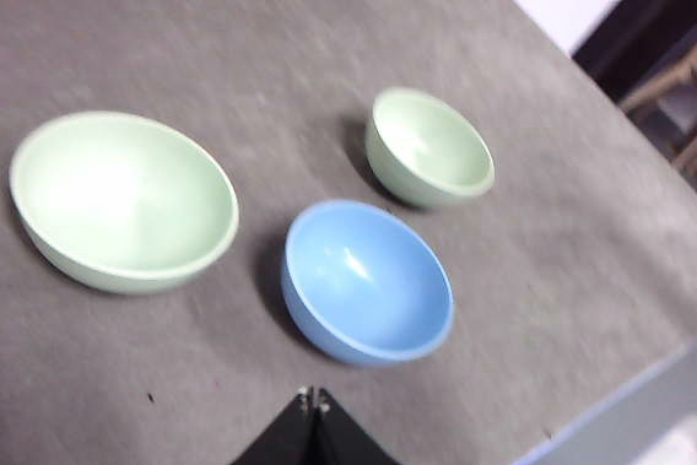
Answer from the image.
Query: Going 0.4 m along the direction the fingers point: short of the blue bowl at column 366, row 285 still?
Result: No.
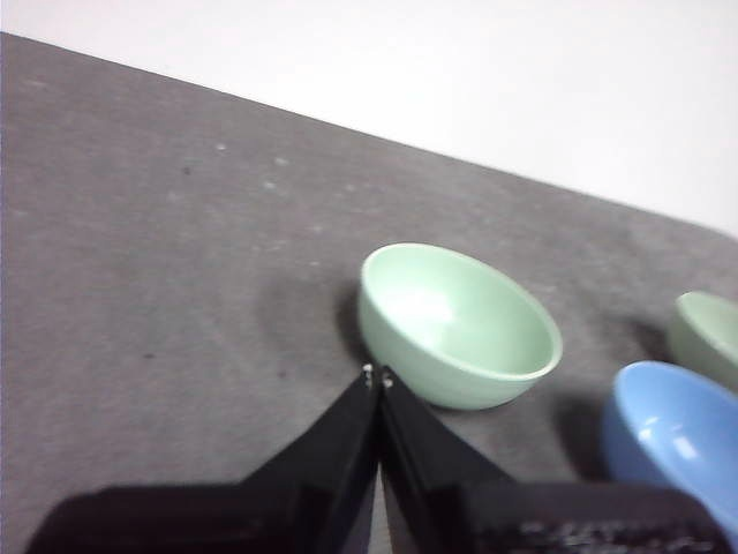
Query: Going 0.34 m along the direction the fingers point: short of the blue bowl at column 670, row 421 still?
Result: No.
